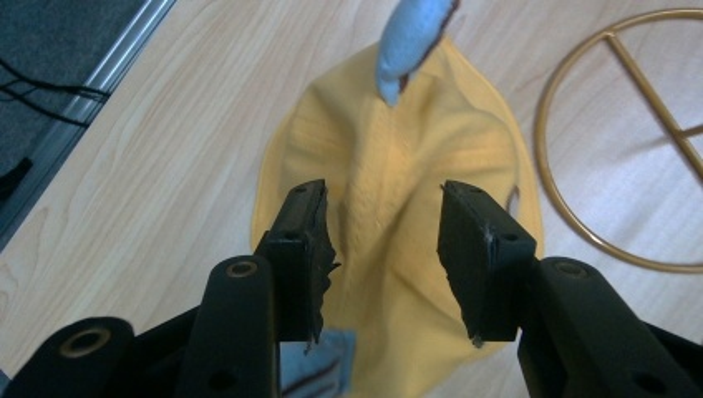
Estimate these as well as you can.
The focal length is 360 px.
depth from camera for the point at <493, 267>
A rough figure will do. 7 centimetres
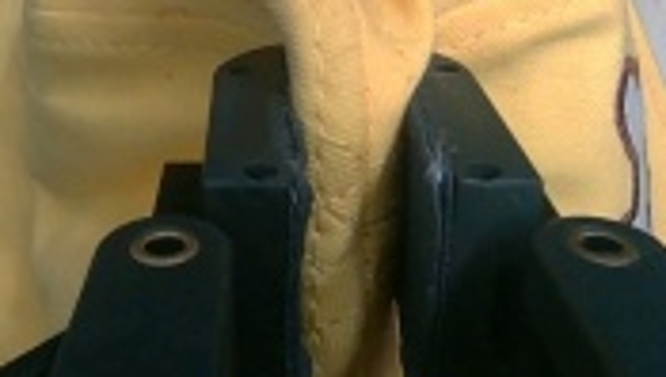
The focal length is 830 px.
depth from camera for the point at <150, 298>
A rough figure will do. 7 centimetres
